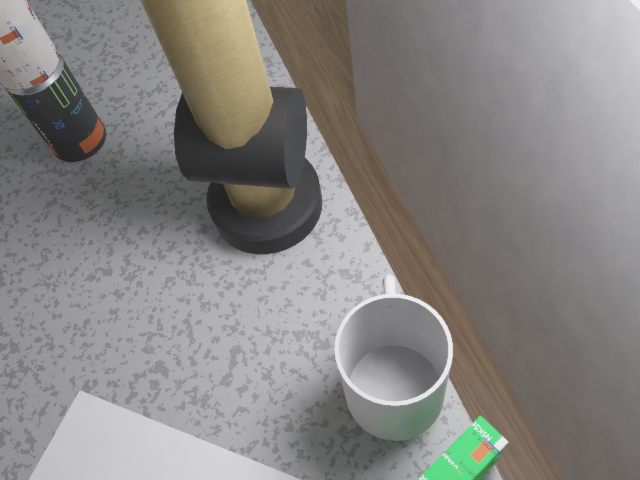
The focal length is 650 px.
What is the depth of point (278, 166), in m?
0.550
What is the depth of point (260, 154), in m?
0.547
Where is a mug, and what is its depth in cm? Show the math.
Pixel: (394, 364)
Edge pixels: (345, 317), (440, 409)
Apparent size = √((440 - 345)² + (409 - 317)²) = 132 px
Real size ≈ 11.0 cm
Depth = focal length · real size / apparent size = 650 · 11.0 / 132 = 54.2 cm
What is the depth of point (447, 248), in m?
1.393
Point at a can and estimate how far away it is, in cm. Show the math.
Pixel: (62, 115)
Edge pixels: (36, 128), (86, 98)
Apparent size = √((86 - 36)² + (128 - 98)²) = 58 px
Real size ≈ 6.3 cm
Depth = focal length · real size / apparent size = 650 · 6.3 / 58 = 70.6 cm
